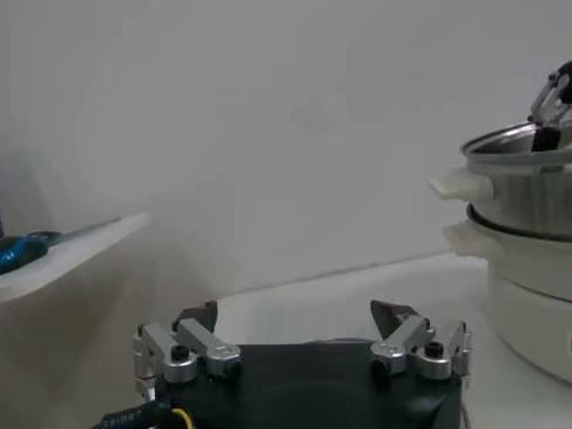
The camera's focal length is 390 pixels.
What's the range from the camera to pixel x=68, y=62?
28.8 in

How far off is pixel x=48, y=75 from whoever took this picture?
29.2 in

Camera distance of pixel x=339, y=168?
27.9 in

